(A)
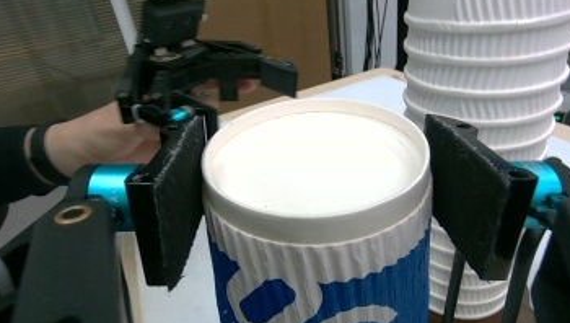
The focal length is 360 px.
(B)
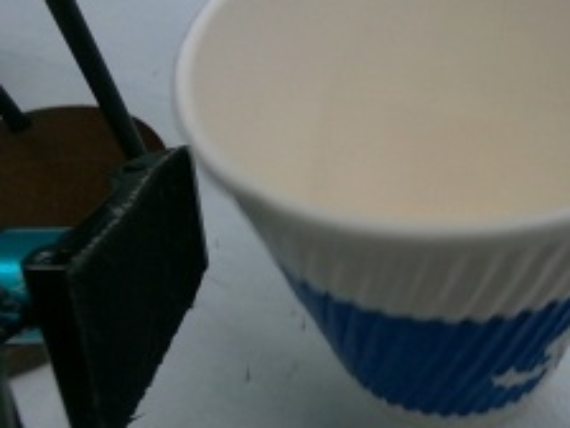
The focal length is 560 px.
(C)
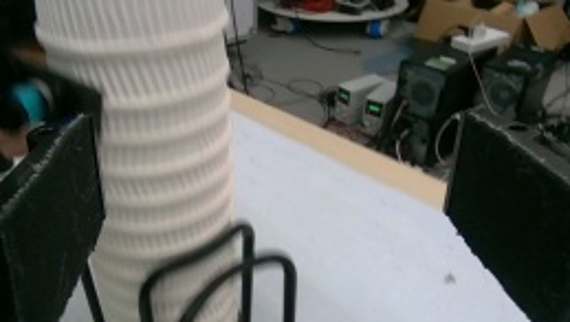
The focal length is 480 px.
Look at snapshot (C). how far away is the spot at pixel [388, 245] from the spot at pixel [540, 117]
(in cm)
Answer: Approximately 173.5 cm
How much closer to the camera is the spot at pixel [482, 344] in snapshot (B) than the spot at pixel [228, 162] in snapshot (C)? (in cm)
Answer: 14.1 cm
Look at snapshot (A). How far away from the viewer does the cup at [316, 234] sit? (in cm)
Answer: Approximately 7.1 cm
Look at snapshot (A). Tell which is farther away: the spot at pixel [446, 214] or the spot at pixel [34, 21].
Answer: The spot at pixel [34, 21]
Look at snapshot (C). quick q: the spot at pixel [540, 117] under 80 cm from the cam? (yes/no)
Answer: No
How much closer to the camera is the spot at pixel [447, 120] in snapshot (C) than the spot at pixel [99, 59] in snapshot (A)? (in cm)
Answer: 54.1 cm
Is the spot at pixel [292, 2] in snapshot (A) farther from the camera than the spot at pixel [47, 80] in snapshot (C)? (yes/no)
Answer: Yes
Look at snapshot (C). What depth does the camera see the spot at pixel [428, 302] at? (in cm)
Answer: Approximately 36.8 cm
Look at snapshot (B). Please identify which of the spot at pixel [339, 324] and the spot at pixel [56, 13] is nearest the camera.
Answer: The spot at pixel [339, 324]
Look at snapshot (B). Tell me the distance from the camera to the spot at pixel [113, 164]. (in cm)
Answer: Approximately 19.5 cm
